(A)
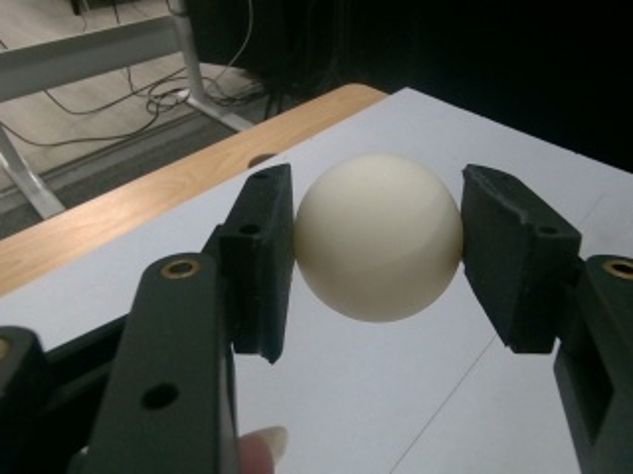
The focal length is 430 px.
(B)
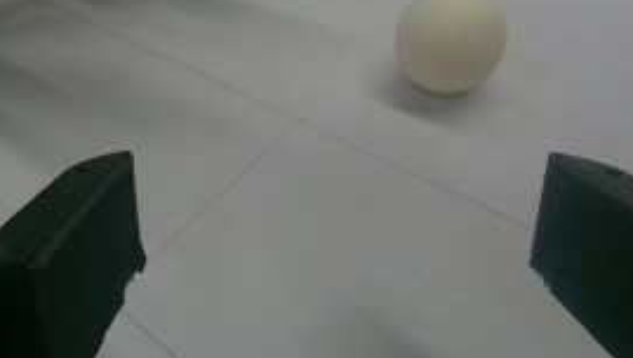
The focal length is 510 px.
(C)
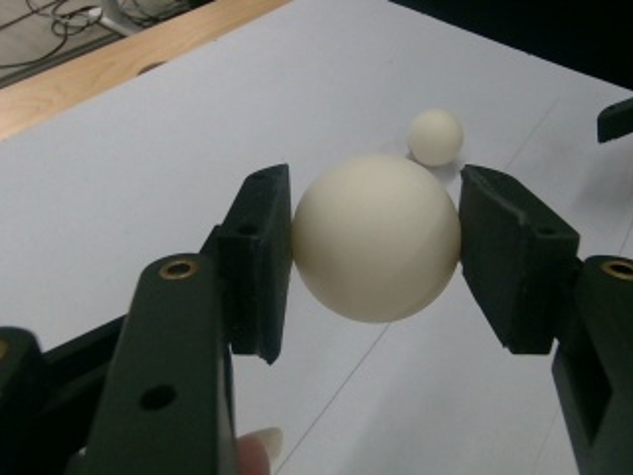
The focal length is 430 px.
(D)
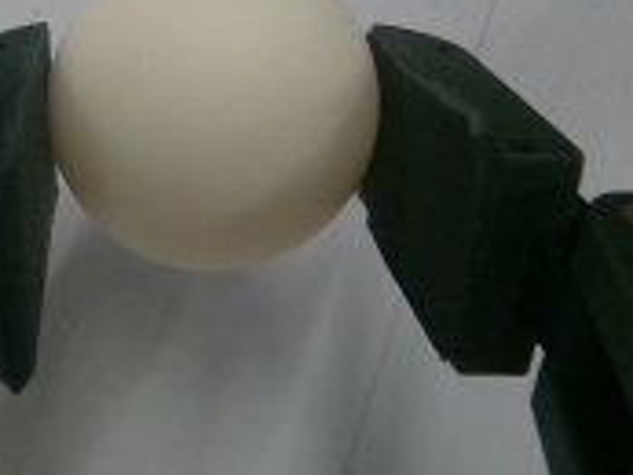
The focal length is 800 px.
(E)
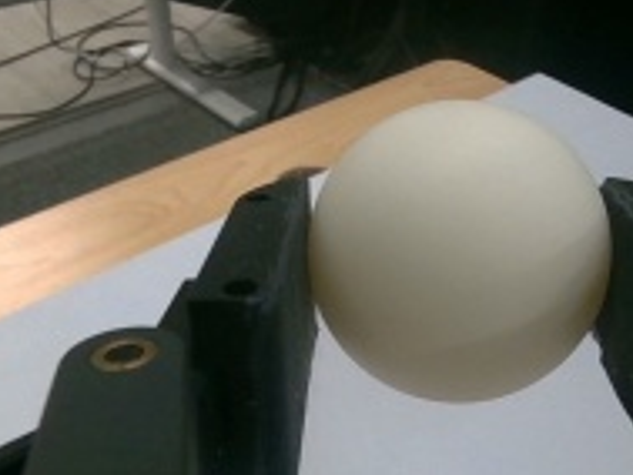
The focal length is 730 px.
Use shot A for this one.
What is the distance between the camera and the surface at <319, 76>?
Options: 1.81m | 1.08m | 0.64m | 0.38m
1.81m
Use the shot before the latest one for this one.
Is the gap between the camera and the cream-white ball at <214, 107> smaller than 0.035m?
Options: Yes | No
No
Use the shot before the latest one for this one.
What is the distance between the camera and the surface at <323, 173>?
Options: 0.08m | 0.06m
0.08m
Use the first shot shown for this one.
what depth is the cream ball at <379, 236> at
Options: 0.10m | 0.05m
0.10m
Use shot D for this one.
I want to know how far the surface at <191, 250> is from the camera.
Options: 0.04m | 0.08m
0.08m
